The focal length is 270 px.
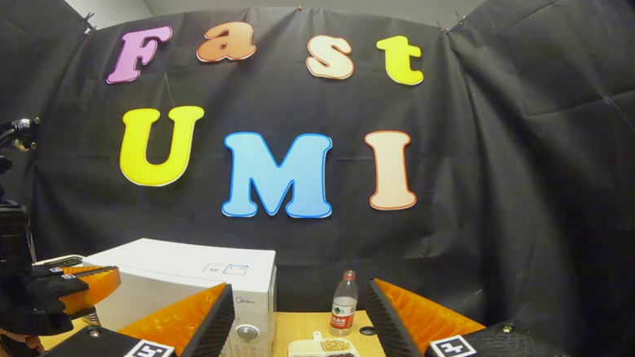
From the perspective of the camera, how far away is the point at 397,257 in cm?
84.1

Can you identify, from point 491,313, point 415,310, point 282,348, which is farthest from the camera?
point 491,313

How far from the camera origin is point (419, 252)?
2.781 ft

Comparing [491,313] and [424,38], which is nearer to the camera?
[491,313]

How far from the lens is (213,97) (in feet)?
2.73

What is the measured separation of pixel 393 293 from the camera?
0.13 meters

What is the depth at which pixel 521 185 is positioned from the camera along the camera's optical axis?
65.0 cm

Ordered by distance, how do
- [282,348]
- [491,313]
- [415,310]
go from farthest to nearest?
[491,313] > [282,348] > [415,310]

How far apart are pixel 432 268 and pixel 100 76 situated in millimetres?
1582

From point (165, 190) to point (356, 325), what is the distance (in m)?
0.77

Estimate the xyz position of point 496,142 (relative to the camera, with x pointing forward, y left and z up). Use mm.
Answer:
(752, -623, 139)

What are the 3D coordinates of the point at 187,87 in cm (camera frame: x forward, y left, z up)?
(82.2, 46.9, 38.0)

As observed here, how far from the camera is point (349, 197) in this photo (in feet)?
2.80

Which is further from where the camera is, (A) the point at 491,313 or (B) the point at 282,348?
(A) the point at 491,313

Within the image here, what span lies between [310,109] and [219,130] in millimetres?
317

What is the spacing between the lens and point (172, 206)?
773 millimetres

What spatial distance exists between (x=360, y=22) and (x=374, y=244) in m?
1.03

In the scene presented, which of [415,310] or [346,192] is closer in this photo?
[415,310]

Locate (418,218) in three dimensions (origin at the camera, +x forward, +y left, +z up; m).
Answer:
(0.866, -0.354, -0.157)

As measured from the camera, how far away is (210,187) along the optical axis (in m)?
0.80

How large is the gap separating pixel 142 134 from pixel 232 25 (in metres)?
0.61

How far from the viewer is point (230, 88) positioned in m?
0.84

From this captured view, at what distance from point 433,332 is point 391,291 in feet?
0.16
